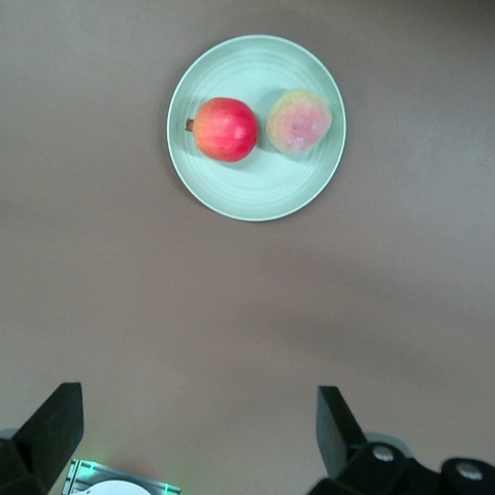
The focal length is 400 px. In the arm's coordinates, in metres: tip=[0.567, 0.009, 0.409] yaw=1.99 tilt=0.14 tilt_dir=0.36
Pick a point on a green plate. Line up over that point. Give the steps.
Green plate: at (253, 197)
Where the gripper would land: (220, 218)
Offset right in the picture ≈ 0.045 m
Offset up in the picture ≈ 0.029 m
Picture right, in the arm's axes = (cos(yaw), sin(yaw)) = (cos(1.99), sin(1.99)) = (-0.407, 0.913)
Picture up, in the arm's axes = (-sin(yaw), cos(yaw)) = (-0.913, -0.407)
Move = offset right × picture right + offset up × picture up = 0.045 × (-0.407, 0.913) + 0.029 × (-0.913, -0.407) = (-0.045, 0.029) m
New position = tip + move = (0.567, 0.009) + (-0.045, 0.029) = (0.522, 0.038) m
Distance to move = √((-0.045)² + 0.029²) = 0.054 m
Lined up to begin with (within 0.02 m)? 0.054 ≥ 0.02, so no
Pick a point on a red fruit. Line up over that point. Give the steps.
Red fruit: at (227, 128)
Where the gripper would land: (220, 218)
Offset right in the picture ≈ 0.011 m
Offset up in the picture ≈ 0.116 m
Picture right, in the arm's axes = (cos(yaw), sin(yaw)) = (cos(1.99), sin(1.99)) = (-0.407, 0.913)
Picture up, in the arm's axes = (-sin(yaw), cos(yaw)) = (-0.913, -0.407)
Move = offset right × picture right + offset up × picture up = 0.011 × (-0.407, 0.913) + 0.116 × (-0.913, -0.407) = (-0.110, -0.037) m
New position = tip + move = (0.567, 0.009) + (-0.110, -0.037) = (0.457, -0.028) m
Distance to move = √((-0.110)² + (-0.037)²) = 0.116 m
Lined up to begin with (within 0.02 m)? 0.116 ≥ 0.02, so no
